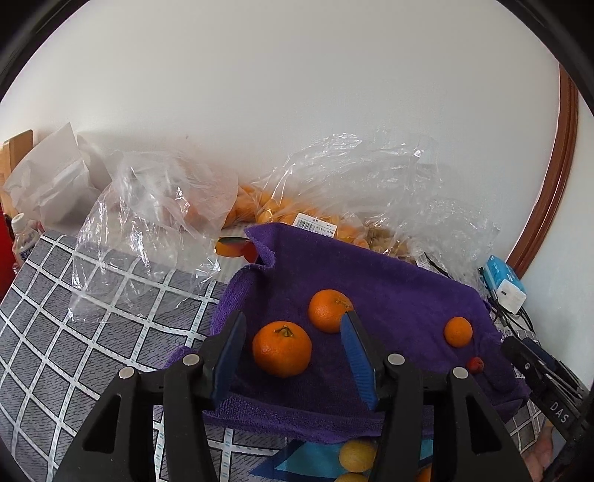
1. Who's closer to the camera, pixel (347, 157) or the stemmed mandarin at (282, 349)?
Closer: the stemmed mandarin at (282, 349)
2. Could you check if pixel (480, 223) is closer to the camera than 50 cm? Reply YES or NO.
YES
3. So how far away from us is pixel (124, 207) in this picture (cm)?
Maybe 19.5 cm.
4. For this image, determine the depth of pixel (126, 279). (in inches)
Somewhere near 6.9 in.
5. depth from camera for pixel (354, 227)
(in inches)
Its depth is about 12.4 in.
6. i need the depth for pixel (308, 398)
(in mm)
Looks like 143 mm.
